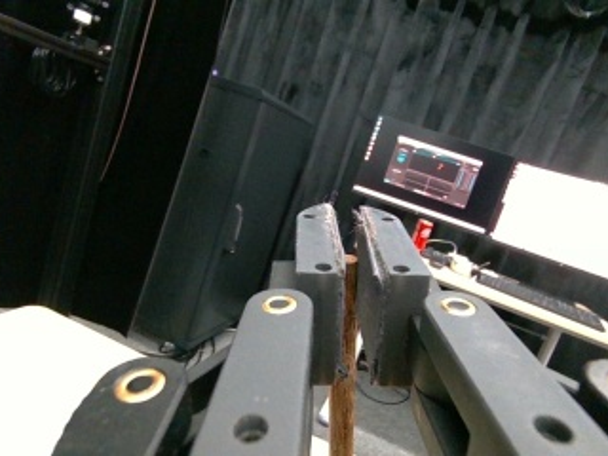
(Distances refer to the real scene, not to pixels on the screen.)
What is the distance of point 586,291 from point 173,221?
5.979 ft

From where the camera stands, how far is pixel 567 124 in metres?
1.86

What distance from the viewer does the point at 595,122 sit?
1833 millimetres

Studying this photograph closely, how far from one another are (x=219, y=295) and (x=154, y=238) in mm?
432

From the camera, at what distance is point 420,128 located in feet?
5.91

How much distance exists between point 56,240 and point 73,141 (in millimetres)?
352

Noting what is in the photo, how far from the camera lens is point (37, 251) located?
4.662 ft

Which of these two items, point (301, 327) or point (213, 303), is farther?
point (213, 303)

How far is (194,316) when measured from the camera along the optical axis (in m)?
1.68

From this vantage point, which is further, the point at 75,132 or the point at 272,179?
the point at 272,179

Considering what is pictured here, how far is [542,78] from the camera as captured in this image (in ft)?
6.17

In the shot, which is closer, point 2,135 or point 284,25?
point 2,135

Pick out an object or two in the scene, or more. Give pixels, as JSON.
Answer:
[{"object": "thin brown wooden chopstick", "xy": [342, 380]}]

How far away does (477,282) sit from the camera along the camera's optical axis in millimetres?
1500

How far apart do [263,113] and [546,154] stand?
1327mm

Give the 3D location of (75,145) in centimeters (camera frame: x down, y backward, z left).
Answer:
(-27.7, -138.5, 76.7)

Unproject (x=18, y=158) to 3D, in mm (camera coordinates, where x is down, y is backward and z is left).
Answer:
(-209, -1243, 860)

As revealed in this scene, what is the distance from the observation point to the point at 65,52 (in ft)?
3.89
